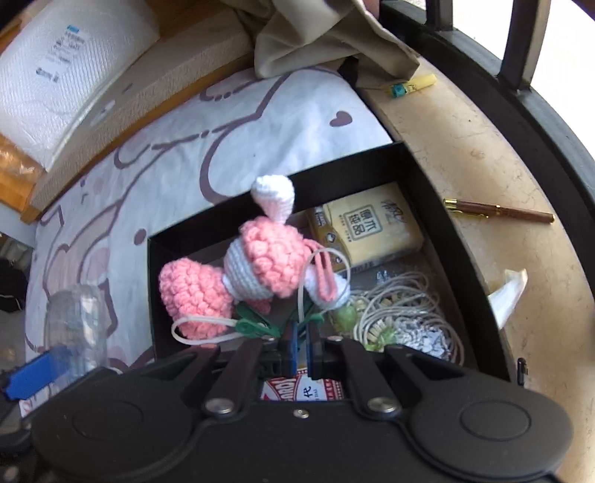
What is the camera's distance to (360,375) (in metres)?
0.069

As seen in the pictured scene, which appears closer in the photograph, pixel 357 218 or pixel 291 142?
pixel 357 218

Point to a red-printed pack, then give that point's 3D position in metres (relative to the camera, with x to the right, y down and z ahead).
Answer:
[301,390], at (-0.001, 0.089, 0.170)

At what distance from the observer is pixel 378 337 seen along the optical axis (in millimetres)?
162

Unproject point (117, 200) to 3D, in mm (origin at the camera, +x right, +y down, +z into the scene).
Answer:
(-264, -82, 323)

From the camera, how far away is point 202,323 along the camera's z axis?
165 mm

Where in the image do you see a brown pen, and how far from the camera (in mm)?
(498,211), 233 mm

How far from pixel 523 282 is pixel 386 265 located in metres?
0.127

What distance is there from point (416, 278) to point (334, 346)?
106 mm

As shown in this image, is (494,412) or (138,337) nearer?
(494,412)

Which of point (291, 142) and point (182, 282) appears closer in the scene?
point (182, 282)

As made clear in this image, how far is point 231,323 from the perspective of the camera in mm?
165

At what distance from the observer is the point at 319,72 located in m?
0.310

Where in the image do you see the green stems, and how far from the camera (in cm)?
(257, 329), 17.1 cm

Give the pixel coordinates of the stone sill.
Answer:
[465, 156]

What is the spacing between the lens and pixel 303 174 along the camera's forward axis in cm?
17.5

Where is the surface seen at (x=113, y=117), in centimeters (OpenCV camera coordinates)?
(-30.3, -22.5, 32.2)

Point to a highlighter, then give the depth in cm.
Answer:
(411, 86), 30.8 cm

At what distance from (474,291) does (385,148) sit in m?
0.103

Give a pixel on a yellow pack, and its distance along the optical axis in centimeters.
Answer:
(366,229), 18.9 centimeters

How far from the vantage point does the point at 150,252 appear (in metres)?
0.179

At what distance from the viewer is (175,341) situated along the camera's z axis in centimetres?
17.4

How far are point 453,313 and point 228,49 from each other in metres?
0.417
